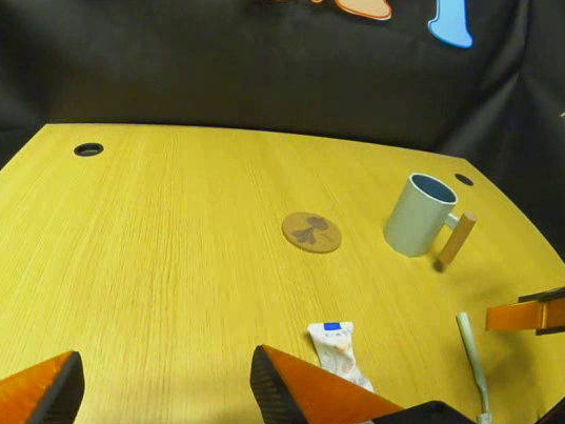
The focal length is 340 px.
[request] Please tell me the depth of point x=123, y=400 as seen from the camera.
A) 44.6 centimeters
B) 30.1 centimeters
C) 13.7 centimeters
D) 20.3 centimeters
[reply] D
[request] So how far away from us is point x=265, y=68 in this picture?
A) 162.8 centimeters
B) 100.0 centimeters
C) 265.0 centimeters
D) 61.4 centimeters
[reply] D
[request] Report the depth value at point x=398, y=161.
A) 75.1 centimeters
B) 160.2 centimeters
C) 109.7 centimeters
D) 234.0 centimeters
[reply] A
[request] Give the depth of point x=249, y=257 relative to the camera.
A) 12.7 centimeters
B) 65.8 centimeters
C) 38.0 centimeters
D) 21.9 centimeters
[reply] C
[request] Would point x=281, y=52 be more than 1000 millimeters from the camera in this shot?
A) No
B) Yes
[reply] A
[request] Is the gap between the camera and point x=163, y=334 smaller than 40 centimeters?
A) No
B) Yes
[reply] B
